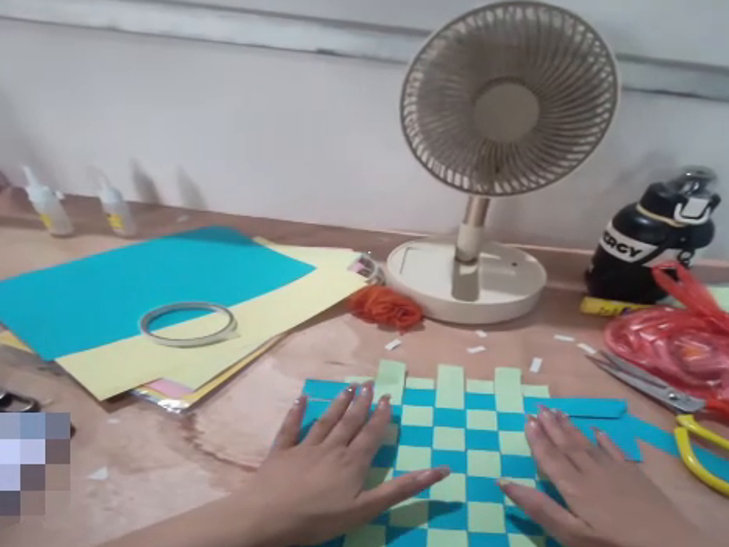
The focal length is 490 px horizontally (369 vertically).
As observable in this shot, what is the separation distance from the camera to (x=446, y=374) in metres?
0.444

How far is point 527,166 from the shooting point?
50.1 centimetres

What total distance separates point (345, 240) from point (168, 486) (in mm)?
476

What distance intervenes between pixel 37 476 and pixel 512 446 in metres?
0.363

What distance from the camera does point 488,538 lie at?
28.4cm

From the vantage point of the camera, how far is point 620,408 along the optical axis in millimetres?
401

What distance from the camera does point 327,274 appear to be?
0.583 m

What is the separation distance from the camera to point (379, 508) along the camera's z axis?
28.3cm

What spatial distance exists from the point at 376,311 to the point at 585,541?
34.2 cm

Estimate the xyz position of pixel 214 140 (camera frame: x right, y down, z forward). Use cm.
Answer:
(-17.5, -20.1, 69.6)

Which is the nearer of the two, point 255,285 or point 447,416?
point 447,416

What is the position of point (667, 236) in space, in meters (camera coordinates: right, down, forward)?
(0.319, -0.052, 0.505)

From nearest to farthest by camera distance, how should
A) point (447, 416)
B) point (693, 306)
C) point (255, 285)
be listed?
point (447, 416) < point (693, 306) < point (255, 285)

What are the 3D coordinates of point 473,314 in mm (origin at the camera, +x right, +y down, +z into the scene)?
(119, 57, 521)

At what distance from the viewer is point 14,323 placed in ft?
1.681

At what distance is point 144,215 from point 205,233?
0.410ft

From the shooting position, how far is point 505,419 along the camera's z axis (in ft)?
1.281

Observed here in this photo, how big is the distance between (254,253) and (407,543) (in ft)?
1.572

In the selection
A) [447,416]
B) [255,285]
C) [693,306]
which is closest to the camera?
[447,416]

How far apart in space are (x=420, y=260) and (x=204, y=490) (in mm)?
391

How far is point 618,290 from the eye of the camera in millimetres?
556

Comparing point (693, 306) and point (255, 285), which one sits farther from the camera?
point (255, 285)
